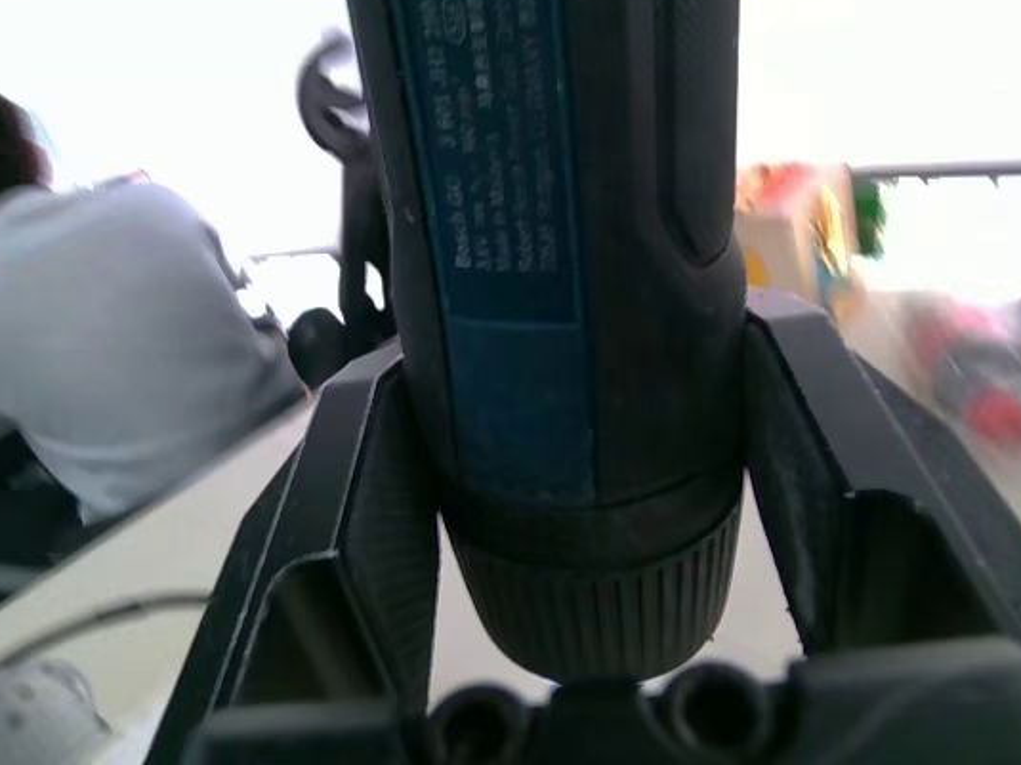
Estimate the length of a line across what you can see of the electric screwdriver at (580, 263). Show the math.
Physical span ≈ 3.4 cm
Endpoints: (393, 265), (741, 262)
Apparent span = √((741 - 393)² + (265 - 262)²) = 348 px
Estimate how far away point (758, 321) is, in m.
0.079
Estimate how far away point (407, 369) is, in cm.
8.0
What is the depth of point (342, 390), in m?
0.081
